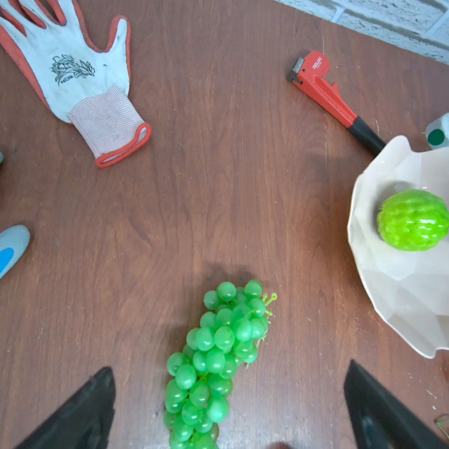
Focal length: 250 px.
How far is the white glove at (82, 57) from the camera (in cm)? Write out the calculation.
Physical size ≈ 13.0 cm
Edges: (37, 92), (128, 23)
Size in pixels = √((128 − 37)² + (92 − 23)²) = 114 px
Depth = focal length × physical size / size in pixels = 250 × 13.0 / 114 = 28.5 cm
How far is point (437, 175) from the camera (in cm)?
35.4
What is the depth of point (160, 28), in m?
0.333
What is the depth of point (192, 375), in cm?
22.0
